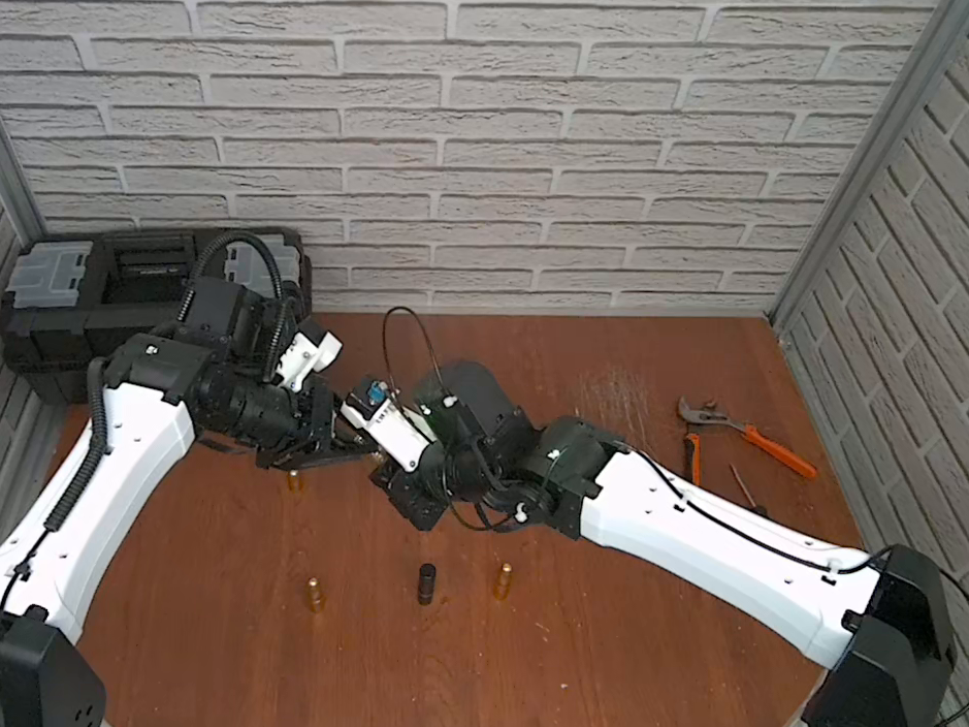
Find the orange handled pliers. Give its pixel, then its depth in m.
(697, 419), 1.092 m
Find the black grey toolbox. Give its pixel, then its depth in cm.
(115, 285), 102.6 cm
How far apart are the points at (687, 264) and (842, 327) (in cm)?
24.1
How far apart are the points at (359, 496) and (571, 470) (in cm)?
50.8
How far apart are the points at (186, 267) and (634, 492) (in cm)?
71.2
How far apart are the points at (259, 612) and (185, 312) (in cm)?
43.1
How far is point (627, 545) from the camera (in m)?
0.529
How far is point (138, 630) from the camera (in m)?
0.900
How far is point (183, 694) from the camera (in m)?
0.851
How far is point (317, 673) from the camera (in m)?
0.867
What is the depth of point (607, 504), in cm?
52.3
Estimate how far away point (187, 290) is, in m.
0.643
